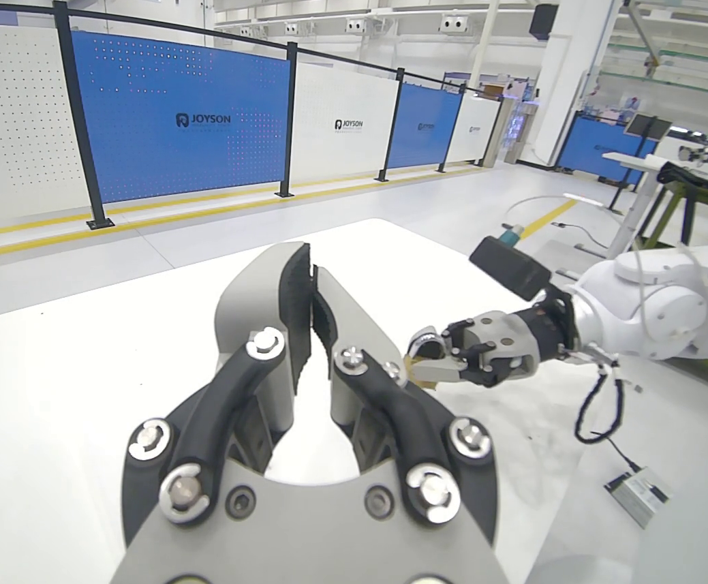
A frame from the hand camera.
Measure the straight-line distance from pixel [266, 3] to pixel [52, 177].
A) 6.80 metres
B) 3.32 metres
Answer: A
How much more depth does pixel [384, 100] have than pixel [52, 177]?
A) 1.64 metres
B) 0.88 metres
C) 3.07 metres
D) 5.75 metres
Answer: A
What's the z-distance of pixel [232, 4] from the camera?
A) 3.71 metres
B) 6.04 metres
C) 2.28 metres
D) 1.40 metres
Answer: B
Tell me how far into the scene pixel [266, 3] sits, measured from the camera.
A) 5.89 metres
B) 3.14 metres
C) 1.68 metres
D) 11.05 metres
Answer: A
